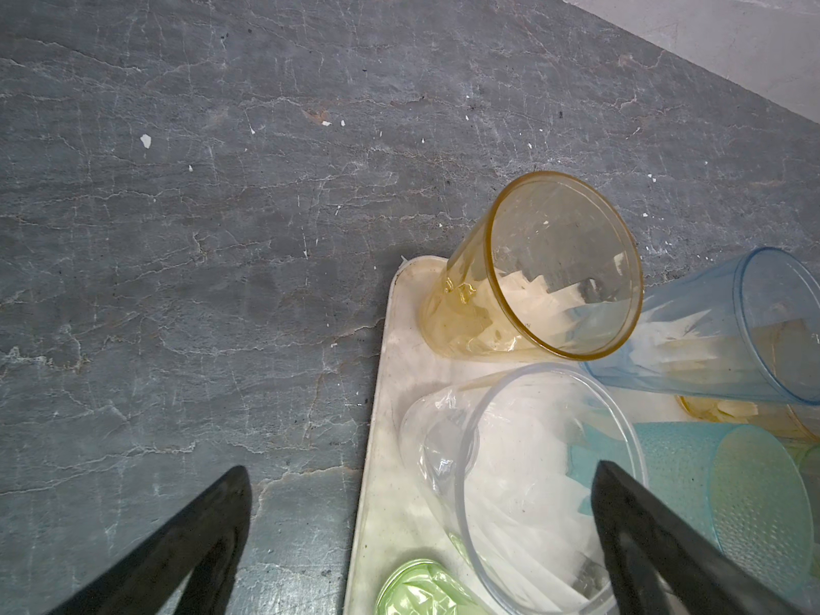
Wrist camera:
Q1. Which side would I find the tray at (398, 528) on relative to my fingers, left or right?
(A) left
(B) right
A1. A

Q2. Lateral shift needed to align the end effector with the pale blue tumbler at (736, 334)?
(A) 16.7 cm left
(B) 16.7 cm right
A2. B

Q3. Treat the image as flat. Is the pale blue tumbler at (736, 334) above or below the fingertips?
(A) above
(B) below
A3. A

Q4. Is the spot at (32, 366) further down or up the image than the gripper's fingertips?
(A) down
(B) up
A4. B

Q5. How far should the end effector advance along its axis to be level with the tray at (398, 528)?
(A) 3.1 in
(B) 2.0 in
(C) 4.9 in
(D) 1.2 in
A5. A

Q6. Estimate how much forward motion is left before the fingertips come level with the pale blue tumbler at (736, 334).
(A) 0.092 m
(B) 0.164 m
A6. A

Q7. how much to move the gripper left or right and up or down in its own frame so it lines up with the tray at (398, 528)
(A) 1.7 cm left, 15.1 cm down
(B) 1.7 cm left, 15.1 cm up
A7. A

